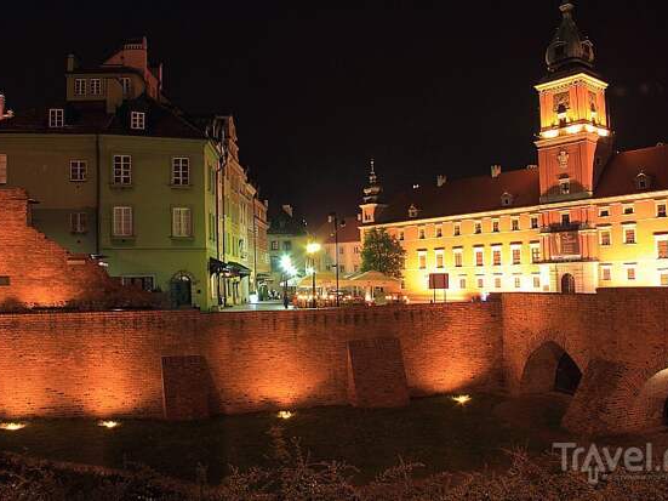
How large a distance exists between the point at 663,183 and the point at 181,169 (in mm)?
41635

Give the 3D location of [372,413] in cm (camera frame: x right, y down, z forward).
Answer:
(157, 658, 2648)

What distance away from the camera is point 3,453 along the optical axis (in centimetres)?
2110

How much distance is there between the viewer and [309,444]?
22889mm

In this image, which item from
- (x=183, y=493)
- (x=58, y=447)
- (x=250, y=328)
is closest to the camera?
(x=183, y=493)

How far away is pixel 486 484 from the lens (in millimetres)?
14065

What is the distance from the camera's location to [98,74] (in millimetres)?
36499

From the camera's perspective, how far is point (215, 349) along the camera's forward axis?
26695 mm

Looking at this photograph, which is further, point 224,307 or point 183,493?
point 224,307

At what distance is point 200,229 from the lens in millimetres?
34163

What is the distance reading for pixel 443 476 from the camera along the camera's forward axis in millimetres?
18708

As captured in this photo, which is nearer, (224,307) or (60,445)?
(60,445)

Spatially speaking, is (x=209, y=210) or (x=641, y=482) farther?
(x=209, y=210)

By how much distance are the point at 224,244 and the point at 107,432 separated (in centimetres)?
1838

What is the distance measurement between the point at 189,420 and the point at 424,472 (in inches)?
392

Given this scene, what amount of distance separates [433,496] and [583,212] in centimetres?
4942

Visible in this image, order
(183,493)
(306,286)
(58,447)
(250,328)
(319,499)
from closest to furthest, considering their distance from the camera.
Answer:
(319,499) → (183,493) → (58,447) → (250,328) → (306,286)

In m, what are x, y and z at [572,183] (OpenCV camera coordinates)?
(22.31, -6.23, 60.82)

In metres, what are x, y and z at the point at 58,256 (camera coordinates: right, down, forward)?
(-11.48, 0.25, 27.46)

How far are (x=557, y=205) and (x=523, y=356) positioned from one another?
3650 cm

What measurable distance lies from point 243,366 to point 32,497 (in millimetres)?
12869

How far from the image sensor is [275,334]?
27333mm

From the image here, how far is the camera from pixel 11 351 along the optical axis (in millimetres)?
24938
